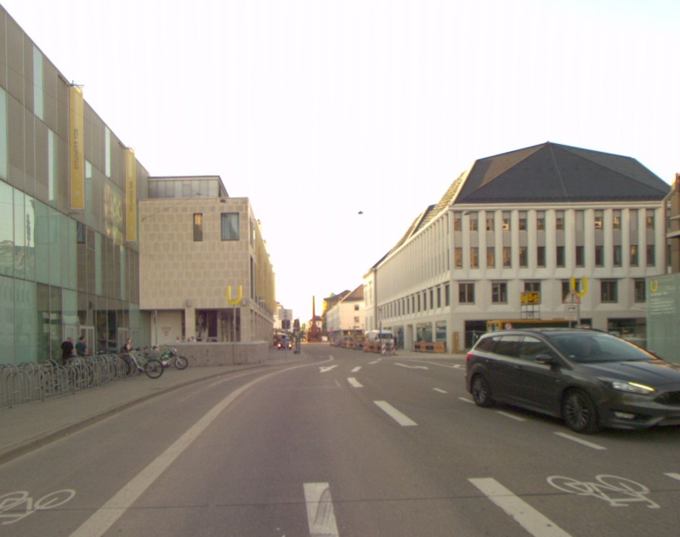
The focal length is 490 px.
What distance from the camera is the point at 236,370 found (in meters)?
21.1

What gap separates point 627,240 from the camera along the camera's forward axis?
47.0 metres

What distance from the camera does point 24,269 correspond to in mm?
23631

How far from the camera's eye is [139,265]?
4243 cm

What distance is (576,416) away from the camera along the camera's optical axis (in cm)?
687

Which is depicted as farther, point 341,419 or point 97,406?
point 97,406

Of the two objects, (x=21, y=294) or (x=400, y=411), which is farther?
(x=21, y=294)

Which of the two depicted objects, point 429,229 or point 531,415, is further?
point 429,229

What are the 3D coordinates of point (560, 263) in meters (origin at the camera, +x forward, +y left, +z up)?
(49.78, -20.56, 0.07)

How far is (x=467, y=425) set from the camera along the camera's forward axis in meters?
8.25

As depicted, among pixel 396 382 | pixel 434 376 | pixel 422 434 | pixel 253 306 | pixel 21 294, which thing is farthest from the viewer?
pixel 253 306

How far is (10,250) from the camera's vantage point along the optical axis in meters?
22.4

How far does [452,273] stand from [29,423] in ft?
131

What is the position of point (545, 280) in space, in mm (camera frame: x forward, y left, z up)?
(46022, -17876, -1391)

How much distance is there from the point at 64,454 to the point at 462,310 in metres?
41.0

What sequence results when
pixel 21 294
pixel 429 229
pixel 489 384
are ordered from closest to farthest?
pixel 489 384, pixel 21 294, pixel 429 229

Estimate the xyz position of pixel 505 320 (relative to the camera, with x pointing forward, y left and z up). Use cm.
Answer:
(3819, -1222, -412)

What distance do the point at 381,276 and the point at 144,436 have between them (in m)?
74.3

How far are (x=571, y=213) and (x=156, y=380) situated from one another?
41.0 m

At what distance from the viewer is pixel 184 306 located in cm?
4232

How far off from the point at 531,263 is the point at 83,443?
4413 centimetres

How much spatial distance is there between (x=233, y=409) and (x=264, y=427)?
2482mm

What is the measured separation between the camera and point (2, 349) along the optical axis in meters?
21.0
